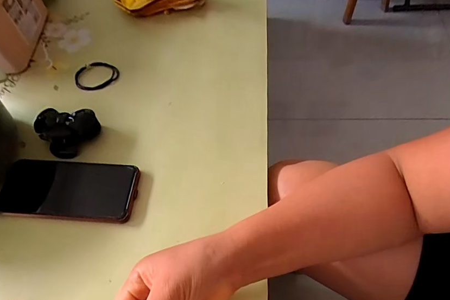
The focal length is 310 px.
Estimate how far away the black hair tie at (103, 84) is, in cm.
47.0
